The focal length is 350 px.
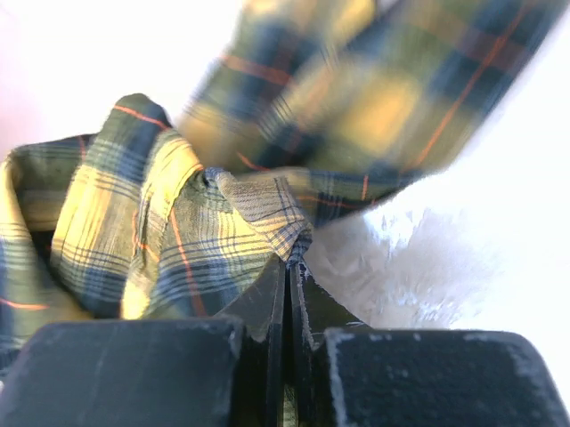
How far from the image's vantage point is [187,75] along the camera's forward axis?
333mm

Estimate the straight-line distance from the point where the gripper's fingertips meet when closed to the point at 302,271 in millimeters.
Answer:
31

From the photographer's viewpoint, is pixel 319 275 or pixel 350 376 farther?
pixel 319 275

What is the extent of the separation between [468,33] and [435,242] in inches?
5.83

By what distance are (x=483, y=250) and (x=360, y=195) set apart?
0.096 m

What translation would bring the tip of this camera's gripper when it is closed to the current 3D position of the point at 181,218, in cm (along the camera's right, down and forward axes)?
(-5.3, -1.8, 2.4)

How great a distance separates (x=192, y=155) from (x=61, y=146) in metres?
0.095

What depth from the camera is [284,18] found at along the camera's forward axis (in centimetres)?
27.2

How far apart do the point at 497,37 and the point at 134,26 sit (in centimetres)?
33.4

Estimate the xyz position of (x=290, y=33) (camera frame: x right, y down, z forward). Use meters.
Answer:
(-0.001, -0.145, 0.272)

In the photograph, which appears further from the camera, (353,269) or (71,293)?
(353,269)

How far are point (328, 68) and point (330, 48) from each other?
0.019 metres

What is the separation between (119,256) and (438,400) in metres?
0.199

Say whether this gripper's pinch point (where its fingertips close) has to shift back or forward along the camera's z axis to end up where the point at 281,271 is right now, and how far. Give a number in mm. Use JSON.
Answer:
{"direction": "back", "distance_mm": 30}

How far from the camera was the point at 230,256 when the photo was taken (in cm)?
16.3

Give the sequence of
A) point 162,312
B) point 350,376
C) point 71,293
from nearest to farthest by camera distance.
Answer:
point 350,376, point 162,312, point 71,293

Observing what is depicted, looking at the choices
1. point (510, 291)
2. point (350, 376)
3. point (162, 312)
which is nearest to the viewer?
point (350, 376)

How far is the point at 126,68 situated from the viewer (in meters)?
0.360

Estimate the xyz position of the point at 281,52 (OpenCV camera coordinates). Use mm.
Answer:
(-8, -131, 275)

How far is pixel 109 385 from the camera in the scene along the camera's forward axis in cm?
3.0

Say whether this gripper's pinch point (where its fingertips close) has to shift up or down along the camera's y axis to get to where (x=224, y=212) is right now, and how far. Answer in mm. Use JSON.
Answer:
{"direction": "up", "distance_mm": 21}

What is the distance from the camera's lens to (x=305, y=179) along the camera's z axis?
9.73 inches

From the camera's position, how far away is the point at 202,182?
0.170 meters

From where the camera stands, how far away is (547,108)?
0.782ft

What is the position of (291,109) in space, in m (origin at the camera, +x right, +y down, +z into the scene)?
(0.000, -0.082, 0.264)

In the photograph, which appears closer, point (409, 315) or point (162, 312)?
point (162, 312)

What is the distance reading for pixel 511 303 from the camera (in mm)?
244
